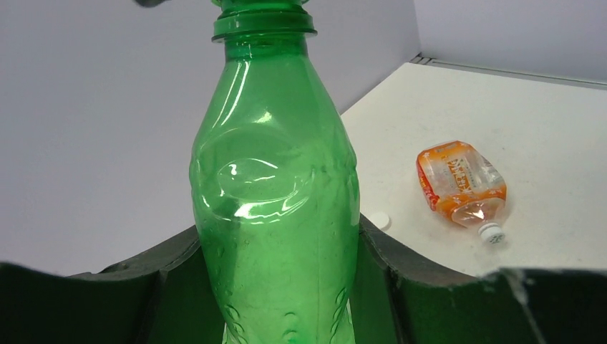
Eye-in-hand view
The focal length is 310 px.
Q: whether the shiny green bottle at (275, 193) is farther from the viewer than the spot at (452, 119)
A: No.
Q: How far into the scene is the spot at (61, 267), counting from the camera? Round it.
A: About 63cm.
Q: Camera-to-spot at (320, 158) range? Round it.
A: About 8cm.
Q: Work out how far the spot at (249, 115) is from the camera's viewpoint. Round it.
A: About 8cm.
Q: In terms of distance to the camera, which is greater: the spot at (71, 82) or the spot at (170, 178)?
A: The spot at (170, 178).
